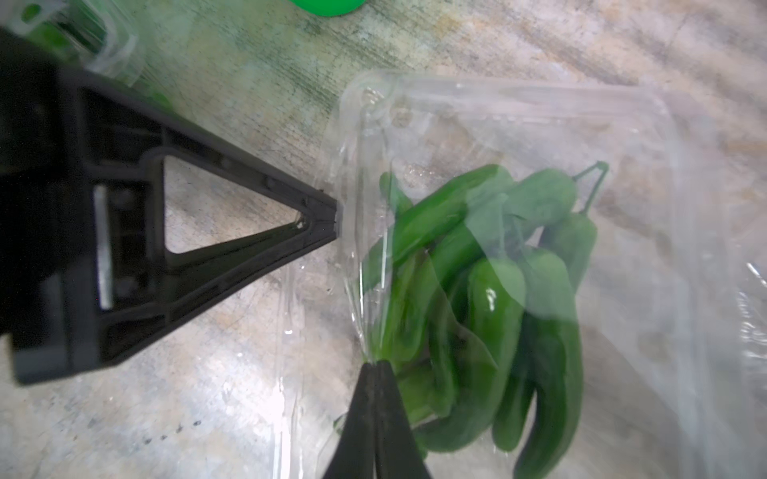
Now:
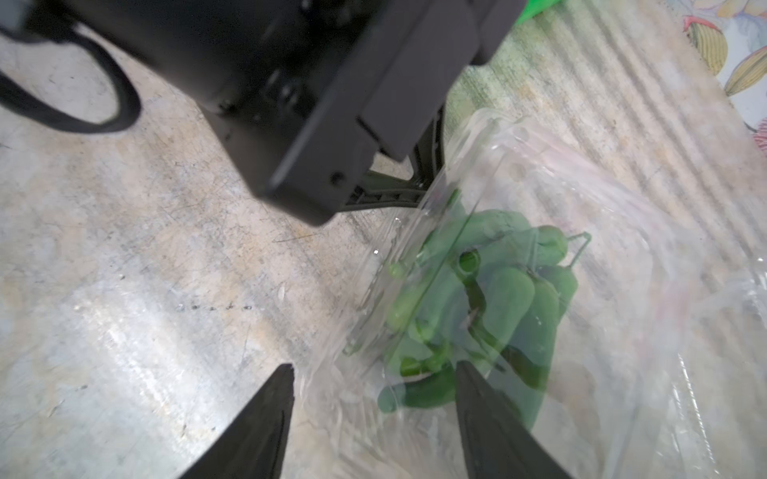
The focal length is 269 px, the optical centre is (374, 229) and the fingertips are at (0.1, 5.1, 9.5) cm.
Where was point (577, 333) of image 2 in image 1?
[612, 299]
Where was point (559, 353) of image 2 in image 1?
[592, 336]
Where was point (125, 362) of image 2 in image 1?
out of view
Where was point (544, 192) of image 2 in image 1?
[509, 137]
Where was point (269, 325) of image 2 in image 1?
[222, 434]
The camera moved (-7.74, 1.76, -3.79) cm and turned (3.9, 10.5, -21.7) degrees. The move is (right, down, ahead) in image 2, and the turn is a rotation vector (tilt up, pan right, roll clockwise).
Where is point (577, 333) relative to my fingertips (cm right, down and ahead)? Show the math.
In image 1: (612, 299)
Lens distortion: small
With the camera's turn undone = (612, 299) rotated by (-3.9, -10.5, 21.7) degrees = (502, 376)
Disparity in x = 502 - 577 = -75 px
Pixels from centre = 502 - 374 = 128 px
Depth = (focal length · move right - pixels from centre · move ahead) / disparity = (269 · (-7.74) - 128 · (-3.79)) / (-75) = (-2082.06 - (-485.12)) / (-75) = -1596.94 / (-75) = 21.3 cm
Right of the camera ≈ 16.2 cm
Down from the camera ≈ 7.7 cm
Offset = (right, down, depth) - fingertips = (16.2, 7.7, 21.3) - (0.1, 5.1, 9.5) = (16.1, 2.6, 11.8) cm
If I closed now, would that point be between the fingertips? no
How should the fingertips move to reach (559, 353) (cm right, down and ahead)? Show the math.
In image 1: (592, 336)
Lens distortion: small
With the camera's turn undone = (592, 336) rotated by (-3.9, -10.5, 21.7) degrees = (475, 405)
Disparity in x = 475 - 559 = -84 px
Pixels from centre = 475 - 374 = 101 px
Depth = (focal length · move right - pixels from centre · move ahead) / disparity = (269 · (-7.74) - 101 · (-3.79)) / (-84) = (-2082.06 - (-382.79)) / (-84) = -1699.27 / (-84) = 20.2 cm
Right of the camera ≈ 14.0 cm
Down from the camera ≈ 8.7 cm
Offset = (right, down, depth) - fingertips = (14.0, 8.7, 20.2) - (0.1, 5.1, 9.5) = (13.9, 3.6, 10.7) cm
If I closed now, would that point be between the fingertips? no
